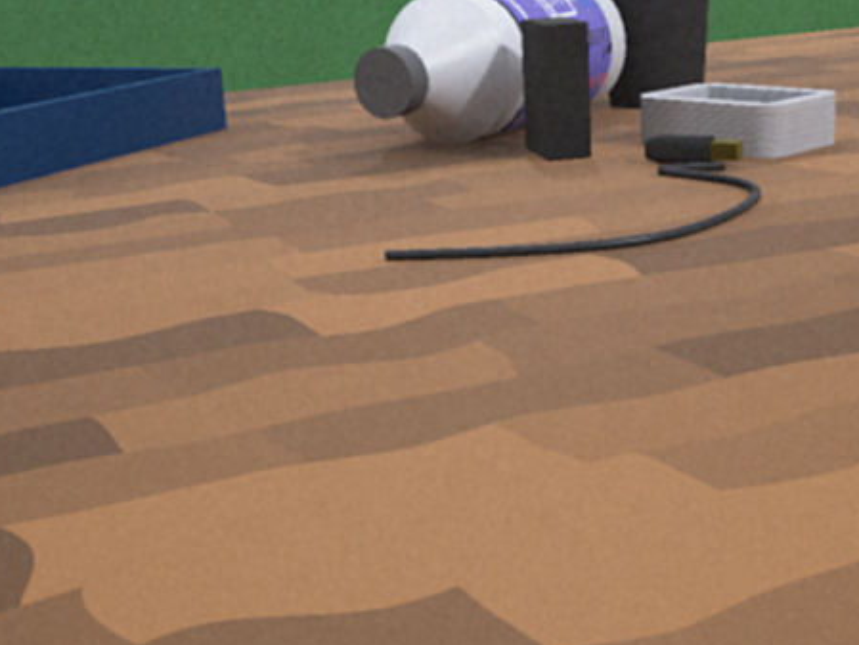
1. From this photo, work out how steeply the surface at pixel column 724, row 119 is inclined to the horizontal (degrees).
90
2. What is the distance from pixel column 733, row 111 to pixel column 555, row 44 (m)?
0.079
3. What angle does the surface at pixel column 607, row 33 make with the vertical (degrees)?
11
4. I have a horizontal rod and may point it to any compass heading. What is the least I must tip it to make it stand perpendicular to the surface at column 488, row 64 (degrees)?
6
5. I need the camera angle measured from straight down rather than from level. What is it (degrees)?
75
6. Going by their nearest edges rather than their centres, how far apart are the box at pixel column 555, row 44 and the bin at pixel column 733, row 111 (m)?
0.030
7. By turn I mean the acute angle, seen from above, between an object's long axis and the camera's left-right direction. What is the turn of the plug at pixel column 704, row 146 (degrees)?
28
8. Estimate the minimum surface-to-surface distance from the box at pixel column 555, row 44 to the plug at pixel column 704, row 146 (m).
0.028
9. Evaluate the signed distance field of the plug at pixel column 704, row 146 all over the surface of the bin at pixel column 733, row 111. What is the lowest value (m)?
0.015
